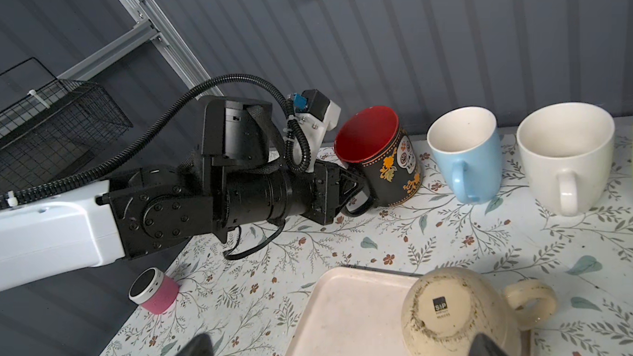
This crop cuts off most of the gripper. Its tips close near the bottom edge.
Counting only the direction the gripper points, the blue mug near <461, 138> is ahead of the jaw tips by 336 mm.
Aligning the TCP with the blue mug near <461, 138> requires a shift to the right.
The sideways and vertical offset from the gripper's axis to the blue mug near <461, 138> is 155 mm right and 62 mm down.
